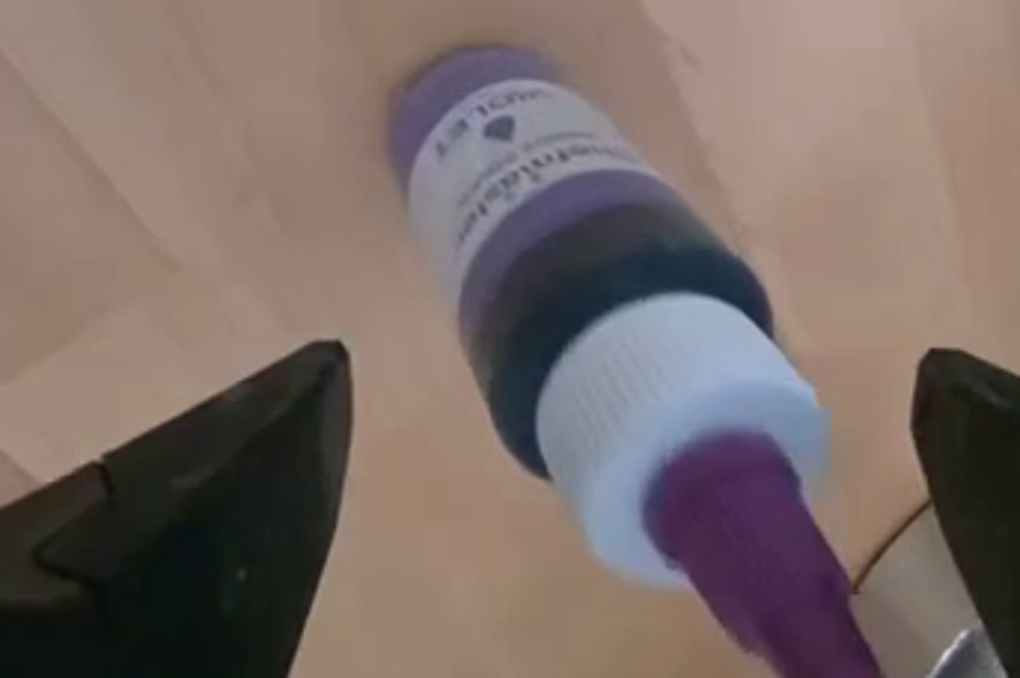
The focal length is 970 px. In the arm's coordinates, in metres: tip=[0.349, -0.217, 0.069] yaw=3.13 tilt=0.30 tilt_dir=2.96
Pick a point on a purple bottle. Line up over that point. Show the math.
Purple bottle: at (655, 411)
Spot straight below the gripper: (641, 416)
Gap right in the picture: about -0.005 m
Gap up in the picture: about 0.012 m
Picture right, in the arm's axes = (cos(yaw), sin(yaw)) = (cos(3.13), sin(3.13)) = (-1.000, 0.012)
Picture up, in the arm's axes = (-sin(yaw), cos(yaw)) = (-0.012, -1.000)
Move = gap right * picture right + gap up * picture up = -0.005 * (-1.000, 0.012) + 0.012 * (-0.012, -1.000) = (0.005, -0.012) m
Target = tip + move = (0.349, -0.217) + (0.005, -0.012) = (0.354, -0.229) m
Length of the move = sqrt(0.005^2 + (-0.012)^2) = 0.013 m
Lined up already (within 0.02 m)? 0.013 < 0.02, so yes
